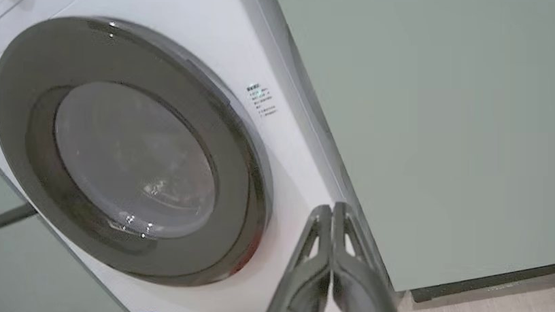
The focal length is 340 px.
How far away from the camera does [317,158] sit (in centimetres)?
51.0

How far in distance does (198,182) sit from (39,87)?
0.280 meters

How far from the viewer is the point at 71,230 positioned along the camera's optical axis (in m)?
0.699

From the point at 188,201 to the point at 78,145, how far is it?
218 millimetres

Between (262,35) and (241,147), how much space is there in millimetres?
155

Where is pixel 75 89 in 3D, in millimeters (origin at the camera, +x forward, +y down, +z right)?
(581, -107, -321)

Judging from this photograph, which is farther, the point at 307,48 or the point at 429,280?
the point at 429,280

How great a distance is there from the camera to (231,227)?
0.580 meters

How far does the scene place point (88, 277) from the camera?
0.822 metres

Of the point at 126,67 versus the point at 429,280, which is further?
the point at 429,280

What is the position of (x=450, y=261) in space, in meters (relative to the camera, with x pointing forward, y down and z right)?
(0.539, 0.186, 0.302)

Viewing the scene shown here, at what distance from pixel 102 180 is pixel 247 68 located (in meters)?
0.403

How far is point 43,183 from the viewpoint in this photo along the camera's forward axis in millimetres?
664

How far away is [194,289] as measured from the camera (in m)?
0.734

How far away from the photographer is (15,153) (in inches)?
25.13

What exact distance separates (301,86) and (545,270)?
535 mm

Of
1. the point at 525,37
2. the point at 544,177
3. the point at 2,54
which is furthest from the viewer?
the point at 2,54

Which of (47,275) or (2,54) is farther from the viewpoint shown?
(47,275)

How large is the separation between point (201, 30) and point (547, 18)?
43.3 cm

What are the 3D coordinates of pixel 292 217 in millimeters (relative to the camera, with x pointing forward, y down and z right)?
(572, 106, 27)

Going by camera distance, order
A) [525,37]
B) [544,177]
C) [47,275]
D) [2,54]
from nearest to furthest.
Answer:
[525,37], [544,177], [2,54], [47,275]

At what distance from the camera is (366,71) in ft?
1.411

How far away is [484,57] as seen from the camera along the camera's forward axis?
1.259 ft
